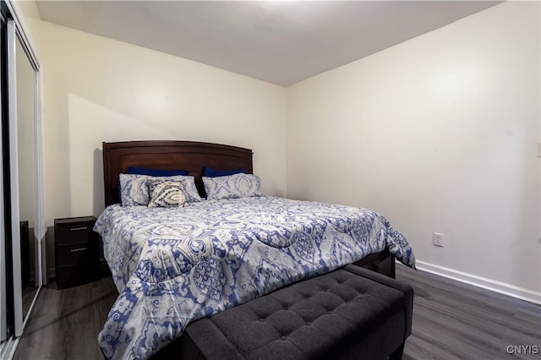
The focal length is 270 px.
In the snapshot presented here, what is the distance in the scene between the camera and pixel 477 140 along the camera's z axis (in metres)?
2.44

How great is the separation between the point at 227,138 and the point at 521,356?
342 centimetres

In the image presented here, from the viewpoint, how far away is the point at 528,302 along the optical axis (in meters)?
2.13

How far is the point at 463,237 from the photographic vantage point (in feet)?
8.34

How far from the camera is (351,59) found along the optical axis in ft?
11.1

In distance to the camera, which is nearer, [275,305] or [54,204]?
[275,305]

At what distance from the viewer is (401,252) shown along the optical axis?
222 centimetres

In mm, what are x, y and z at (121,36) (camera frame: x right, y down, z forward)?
(-1551, -1490, 2850)

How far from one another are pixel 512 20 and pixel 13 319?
4.12 m

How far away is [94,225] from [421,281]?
3.06 m

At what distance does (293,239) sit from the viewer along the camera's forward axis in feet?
5.49

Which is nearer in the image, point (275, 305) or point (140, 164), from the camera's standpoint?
point (275, 305)

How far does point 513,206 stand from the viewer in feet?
7.37

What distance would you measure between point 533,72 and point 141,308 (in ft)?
10.1

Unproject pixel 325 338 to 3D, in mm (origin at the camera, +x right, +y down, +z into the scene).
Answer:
(216, 618, 1069)

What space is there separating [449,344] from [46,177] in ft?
11.3

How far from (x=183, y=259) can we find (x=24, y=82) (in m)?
1.88

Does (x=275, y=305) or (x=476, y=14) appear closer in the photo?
(x=275, y=305)

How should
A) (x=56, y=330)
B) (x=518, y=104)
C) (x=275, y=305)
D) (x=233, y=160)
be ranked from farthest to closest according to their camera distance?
(x=233, y=160) → (x=518, y=104) → (x=56, y=330) → (x=275, y=305)

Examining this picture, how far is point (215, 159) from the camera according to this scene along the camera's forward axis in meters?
3.57

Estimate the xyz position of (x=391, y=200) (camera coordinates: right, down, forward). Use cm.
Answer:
(137, 23, 309)

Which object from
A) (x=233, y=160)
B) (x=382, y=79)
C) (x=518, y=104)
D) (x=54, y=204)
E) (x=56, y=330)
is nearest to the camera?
(x=56, y=330)

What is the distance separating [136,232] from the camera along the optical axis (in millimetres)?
1538
